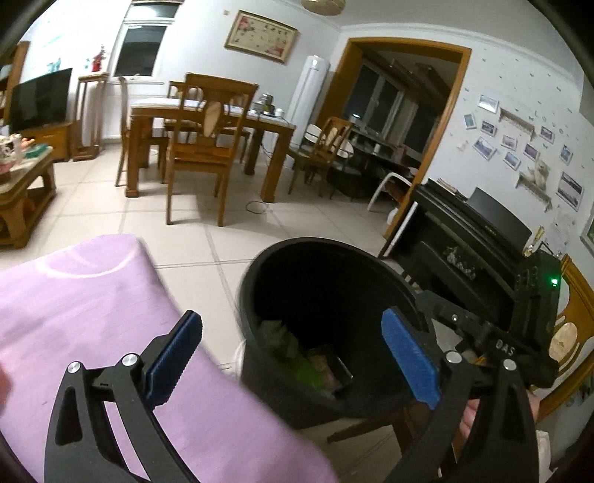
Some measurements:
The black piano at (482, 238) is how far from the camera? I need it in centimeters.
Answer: Its depth is about 112.0 cm.
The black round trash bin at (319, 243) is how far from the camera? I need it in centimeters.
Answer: Its depth is about 35.7 cm.
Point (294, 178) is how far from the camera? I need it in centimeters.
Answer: Its depth is about 239.3 cm.
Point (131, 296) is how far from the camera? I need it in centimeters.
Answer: Its depth is about 17.9 cm.
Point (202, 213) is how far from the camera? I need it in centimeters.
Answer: Its depth is about 162.9 cm.
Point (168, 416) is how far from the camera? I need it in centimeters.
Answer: Its depth is about 11.1 cm.
